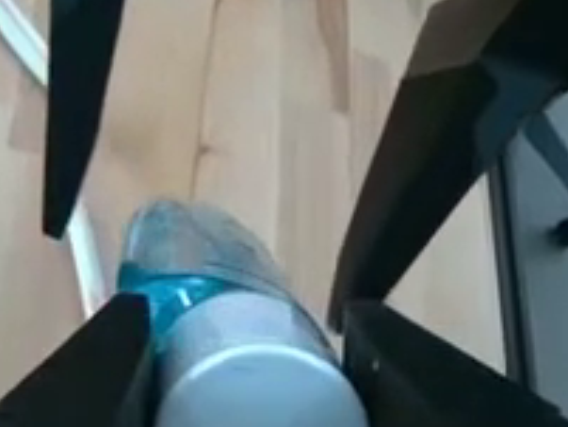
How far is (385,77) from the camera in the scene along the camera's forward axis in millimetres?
522

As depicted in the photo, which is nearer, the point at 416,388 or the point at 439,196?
the point at 416,388

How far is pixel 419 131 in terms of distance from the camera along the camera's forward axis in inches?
6.74

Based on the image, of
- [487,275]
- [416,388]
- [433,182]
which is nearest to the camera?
[416,388]

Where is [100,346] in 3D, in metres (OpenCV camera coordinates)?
(-0.018, 0.013, 0.089)

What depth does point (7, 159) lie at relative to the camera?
0.367 metres

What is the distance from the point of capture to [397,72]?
531 mm

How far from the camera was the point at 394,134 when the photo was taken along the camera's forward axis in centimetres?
18.2

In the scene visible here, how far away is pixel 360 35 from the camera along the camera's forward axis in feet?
1.718

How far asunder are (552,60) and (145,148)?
10.74 inches

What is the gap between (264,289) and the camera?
114 millimetres

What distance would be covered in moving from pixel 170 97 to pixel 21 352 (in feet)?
0.481

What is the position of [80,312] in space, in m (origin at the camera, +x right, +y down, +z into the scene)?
(-0.082, 0.040, 0.361)

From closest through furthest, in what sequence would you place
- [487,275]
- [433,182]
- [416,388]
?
[416,388] → [433,182] → [487,275]

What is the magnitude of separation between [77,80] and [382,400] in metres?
0.084

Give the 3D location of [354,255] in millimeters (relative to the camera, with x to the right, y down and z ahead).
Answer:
(12, 8, 170)

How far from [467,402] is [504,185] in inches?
18.64

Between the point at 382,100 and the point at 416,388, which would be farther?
the point at 382,100

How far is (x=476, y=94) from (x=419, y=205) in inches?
0.83

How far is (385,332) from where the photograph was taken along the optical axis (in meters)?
0.098

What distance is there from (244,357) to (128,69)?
1.129 feet

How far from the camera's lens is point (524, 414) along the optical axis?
0.078m
